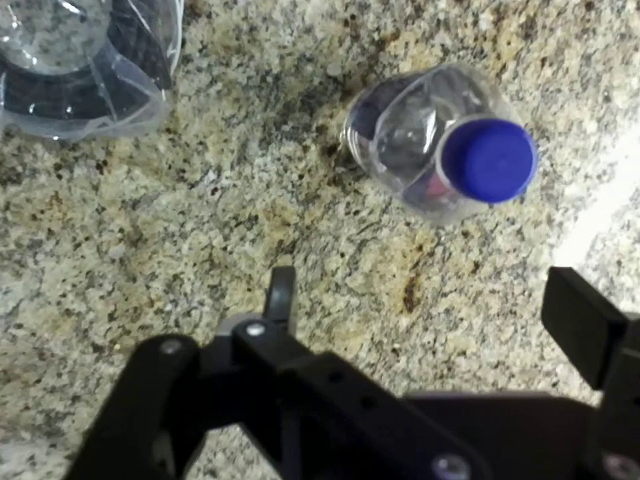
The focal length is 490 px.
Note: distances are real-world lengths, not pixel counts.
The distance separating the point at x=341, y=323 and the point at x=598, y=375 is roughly 0.26 m.
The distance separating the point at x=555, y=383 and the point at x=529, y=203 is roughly 0.16 m.
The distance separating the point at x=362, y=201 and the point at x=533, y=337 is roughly 0.19 m.
